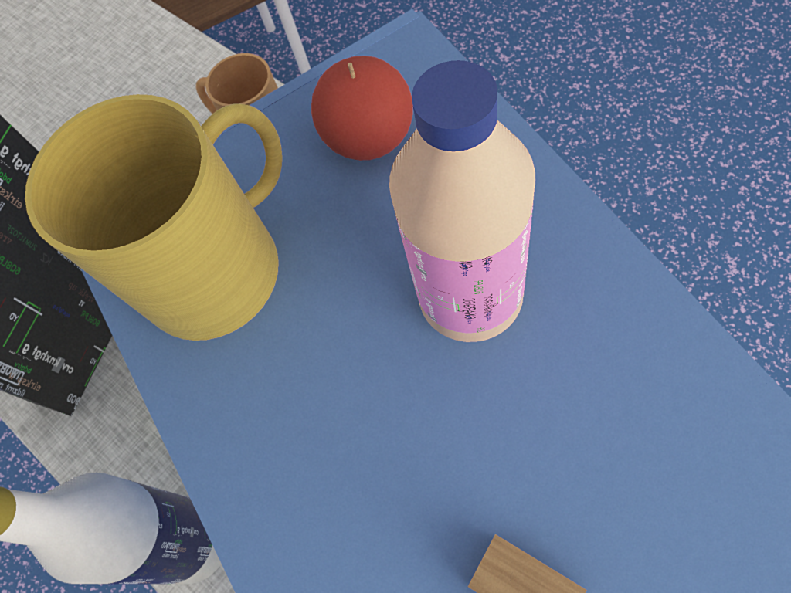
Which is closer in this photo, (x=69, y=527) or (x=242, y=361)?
(x=242, y=361)

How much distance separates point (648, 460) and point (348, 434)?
0.158m

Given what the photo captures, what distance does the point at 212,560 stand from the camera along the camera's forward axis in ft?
2.020

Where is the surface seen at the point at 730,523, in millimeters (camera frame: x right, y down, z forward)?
(164, 111, 327)

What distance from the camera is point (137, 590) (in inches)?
57.26

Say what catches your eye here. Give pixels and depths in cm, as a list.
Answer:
- bottle (463, 204): 25.9 cm

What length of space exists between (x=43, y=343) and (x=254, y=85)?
1.198 feet

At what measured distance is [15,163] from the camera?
22.37 inches

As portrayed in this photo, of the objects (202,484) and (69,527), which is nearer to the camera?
(202,484)

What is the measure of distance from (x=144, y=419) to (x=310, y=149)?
15.80 inches

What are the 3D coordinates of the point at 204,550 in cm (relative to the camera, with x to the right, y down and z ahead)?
(-16.9, 22.5, 59.2)

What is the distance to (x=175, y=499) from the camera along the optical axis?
1.855 feet

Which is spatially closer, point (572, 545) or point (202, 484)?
point (572, 545)

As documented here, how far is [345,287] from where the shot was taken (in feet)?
1.331

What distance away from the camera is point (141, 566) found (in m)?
0.501

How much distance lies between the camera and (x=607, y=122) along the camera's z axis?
176.3cm

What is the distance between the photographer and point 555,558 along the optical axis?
0.331 m

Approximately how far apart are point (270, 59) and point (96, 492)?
177.2cm
